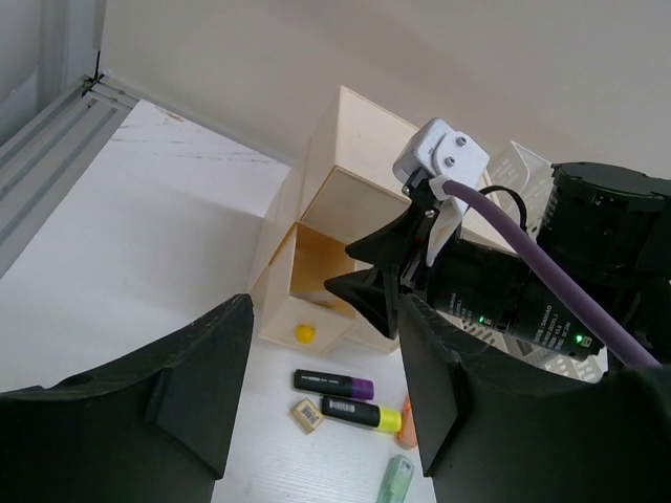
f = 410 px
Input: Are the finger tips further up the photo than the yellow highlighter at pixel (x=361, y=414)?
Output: Yes
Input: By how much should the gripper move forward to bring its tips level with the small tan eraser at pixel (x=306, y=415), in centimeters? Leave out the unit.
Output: 6.9
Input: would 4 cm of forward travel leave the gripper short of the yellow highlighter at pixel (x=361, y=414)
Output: Yes
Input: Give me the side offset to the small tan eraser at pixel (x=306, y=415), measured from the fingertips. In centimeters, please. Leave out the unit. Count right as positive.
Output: -2.9
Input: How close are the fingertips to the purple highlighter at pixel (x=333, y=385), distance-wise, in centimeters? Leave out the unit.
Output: 37.2
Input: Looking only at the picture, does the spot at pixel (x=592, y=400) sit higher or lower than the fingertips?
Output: Lower
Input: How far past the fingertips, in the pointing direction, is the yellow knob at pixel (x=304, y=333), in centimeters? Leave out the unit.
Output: 10.6
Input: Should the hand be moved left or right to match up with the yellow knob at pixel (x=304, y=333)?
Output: left
